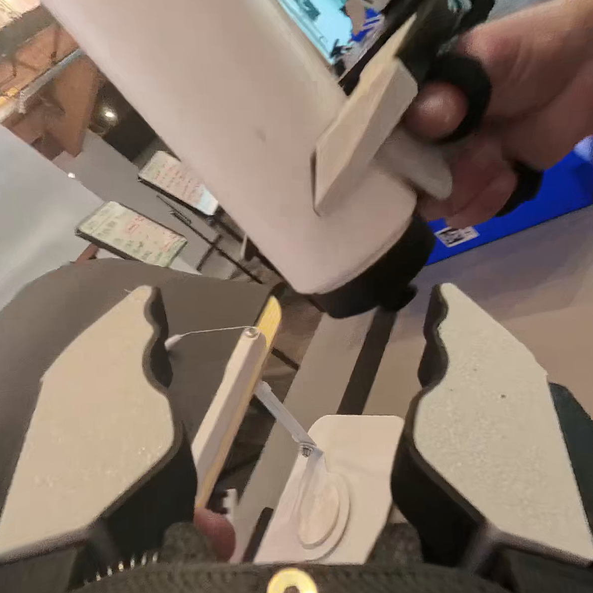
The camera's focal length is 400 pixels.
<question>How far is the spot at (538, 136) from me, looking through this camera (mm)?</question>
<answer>Approximately 223 mm.</answer>
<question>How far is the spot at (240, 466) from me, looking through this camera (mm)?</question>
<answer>Approximately 1964 mm.</answer>
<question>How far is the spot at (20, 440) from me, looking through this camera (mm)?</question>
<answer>Approximately 72 mm.</answer>
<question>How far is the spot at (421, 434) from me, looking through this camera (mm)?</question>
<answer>Approximately 73 mm.</answer>
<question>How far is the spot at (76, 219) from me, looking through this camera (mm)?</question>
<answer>Approximately 4395 mm.</answer>
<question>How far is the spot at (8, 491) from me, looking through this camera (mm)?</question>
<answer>Approximately 63 mm.</answer>
